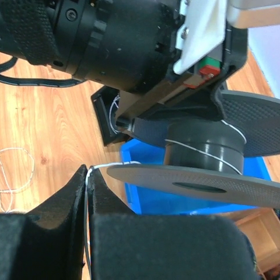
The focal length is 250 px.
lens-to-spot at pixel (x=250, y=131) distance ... 0.27 m
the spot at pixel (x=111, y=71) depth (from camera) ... 0.14 m
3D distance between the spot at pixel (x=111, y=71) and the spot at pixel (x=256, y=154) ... 0.24 m
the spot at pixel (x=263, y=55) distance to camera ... 0.72 m
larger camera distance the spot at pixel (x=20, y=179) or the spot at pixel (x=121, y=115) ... The spot at pixel (x=20, y=179)
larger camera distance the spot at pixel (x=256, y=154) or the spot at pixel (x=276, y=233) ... The spot at pixel (x=276, y=233)
